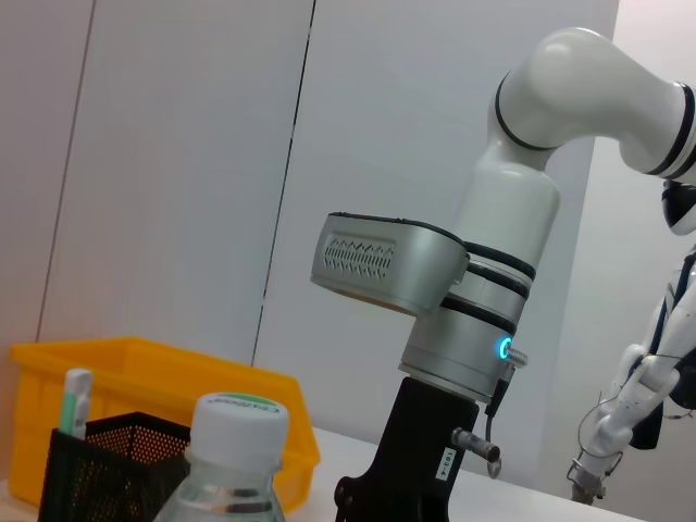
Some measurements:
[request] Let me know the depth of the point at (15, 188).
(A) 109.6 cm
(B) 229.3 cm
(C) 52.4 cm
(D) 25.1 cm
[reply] (C) 52.4 cm
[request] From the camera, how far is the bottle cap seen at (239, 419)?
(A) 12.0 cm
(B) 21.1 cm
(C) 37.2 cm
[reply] (B) 21.1 cm
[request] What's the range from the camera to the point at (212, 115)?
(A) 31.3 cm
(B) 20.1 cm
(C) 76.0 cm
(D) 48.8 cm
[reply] (C) 76.0 cm
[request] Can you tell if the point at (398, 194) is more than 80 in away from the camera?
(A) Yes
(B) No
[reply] (B) No
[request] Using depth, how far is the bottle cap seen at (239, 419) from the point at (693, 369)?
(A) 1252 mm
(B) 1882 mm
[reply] (B) 1882 mm
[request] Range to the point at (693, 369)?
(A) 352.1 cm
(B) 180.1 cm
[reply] (B) 180.1 cm
